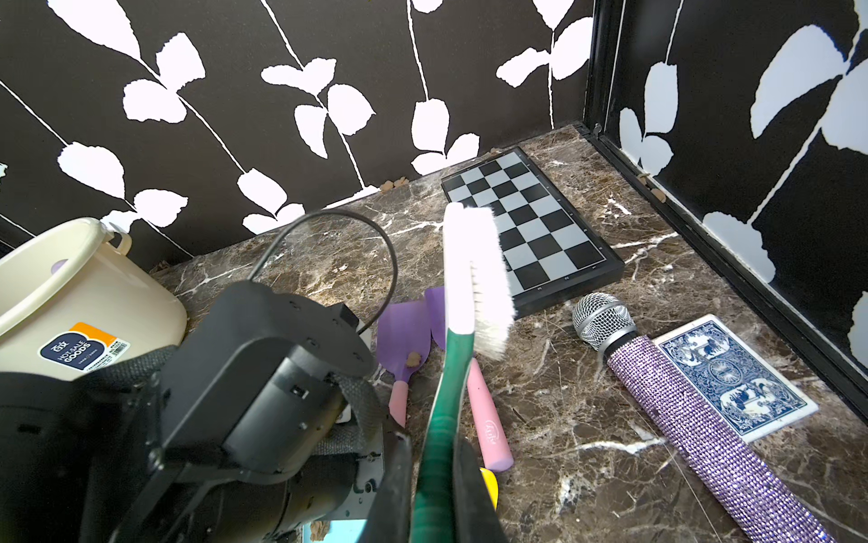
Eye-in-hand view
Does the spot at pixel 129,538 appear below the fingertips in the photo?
yes
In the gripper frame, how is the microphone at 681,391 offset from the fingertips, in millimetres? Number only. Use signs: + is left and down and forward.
(-196, 92, 116)
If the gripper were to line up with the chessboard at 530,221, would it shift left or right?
right
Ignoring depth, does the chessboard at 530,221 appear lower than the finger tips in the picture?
no
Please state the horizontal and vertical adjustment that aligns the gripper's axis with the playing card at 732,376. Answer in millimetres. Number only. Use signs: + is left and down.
(-253, 94)
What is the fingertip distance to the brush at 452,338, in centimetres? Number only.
3.6
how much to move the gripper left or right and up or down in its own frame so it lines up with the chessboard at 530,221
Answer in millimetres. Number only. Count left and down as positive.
(-133, 30)
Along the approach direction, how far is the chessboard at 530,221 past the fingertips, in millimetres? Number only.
337
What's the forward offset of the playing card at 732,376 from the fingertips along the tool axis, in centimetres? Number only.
13.4
